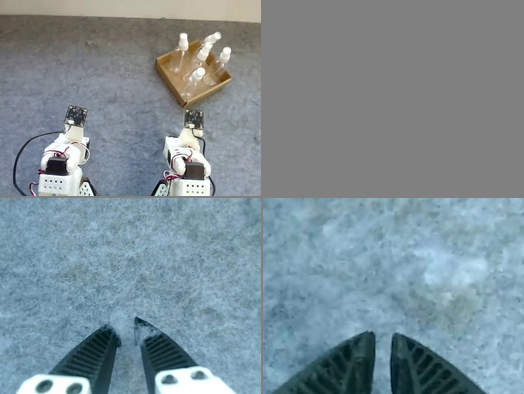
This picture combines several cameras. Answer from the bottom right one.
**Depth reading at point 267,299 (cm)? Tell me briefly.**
The distance between the lens and point 267,299 is 14.7cm.

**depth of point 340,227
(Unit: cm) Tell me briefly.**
The distance between the lens and point 340,227 is 14.6cm.

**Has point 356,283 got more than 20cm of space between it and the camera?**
No.

